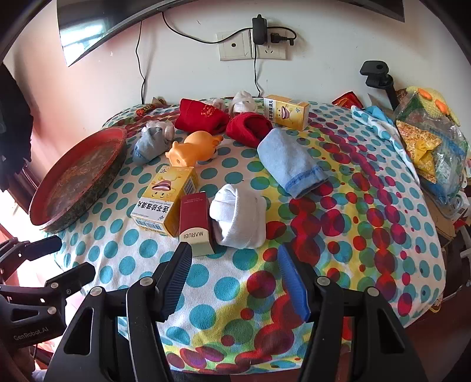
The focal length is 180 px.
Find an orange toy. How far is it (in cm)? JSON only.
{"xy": [200, 145], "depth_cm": 23.8}
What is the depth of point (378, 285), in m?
0.124
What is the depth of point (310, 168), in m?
0.200
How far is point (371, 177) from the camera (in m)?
0.213
